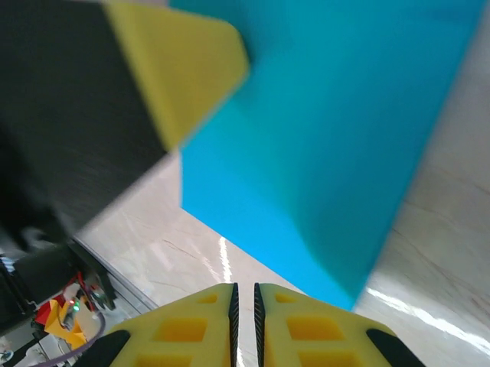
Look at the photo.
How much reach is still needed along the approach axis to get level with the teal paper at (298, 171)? Close to 2.4 cm.
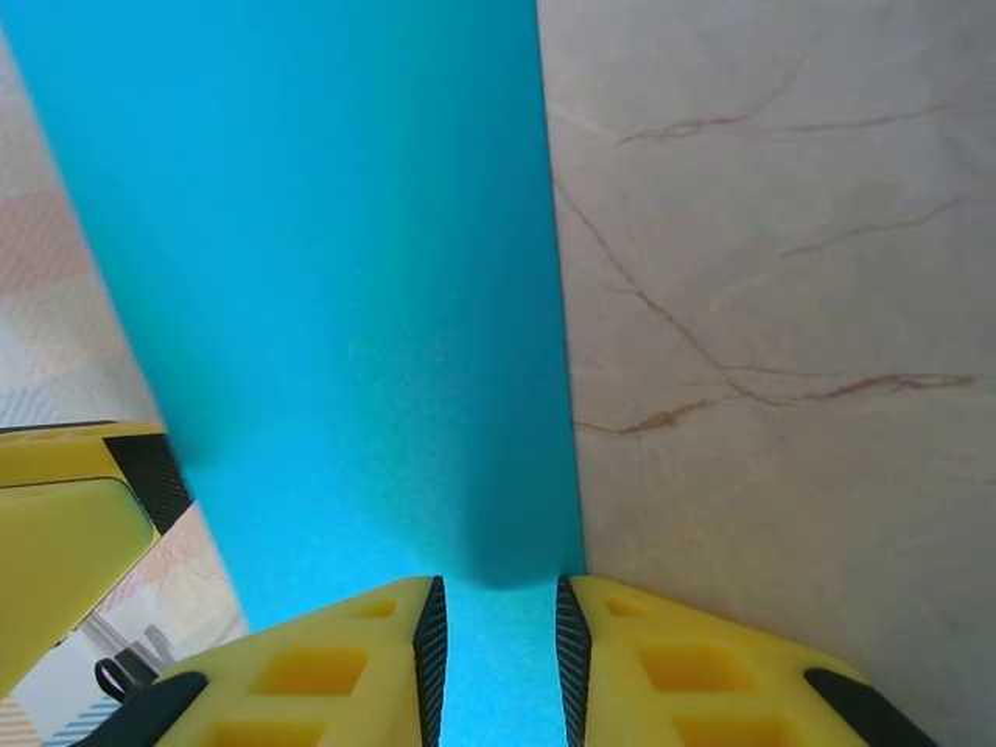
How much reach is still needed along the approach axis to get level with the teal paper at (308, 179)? Close to 1.5 cm.
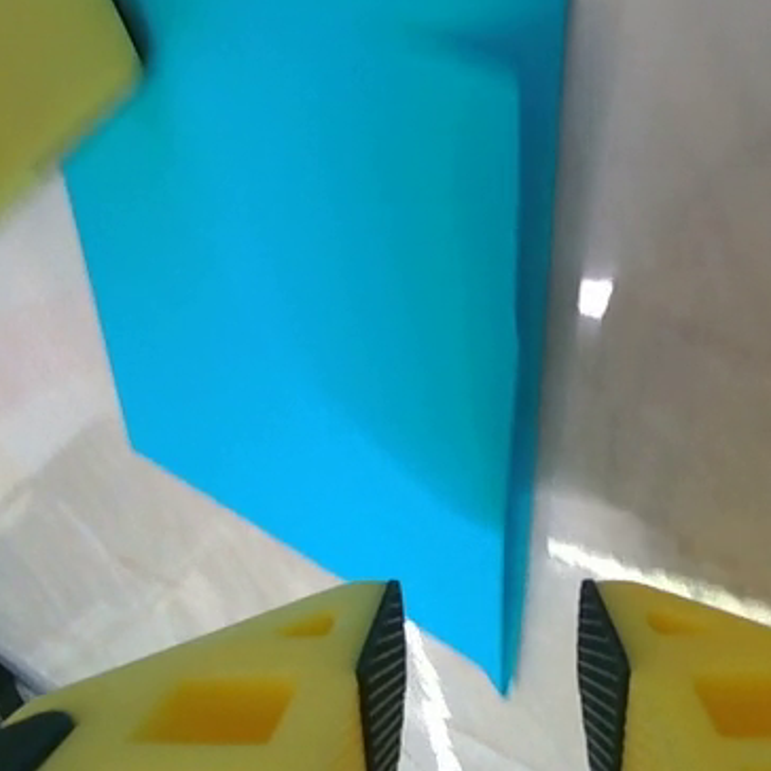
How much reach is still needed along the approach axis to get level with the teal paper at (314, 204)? Close to 3.2 cm.
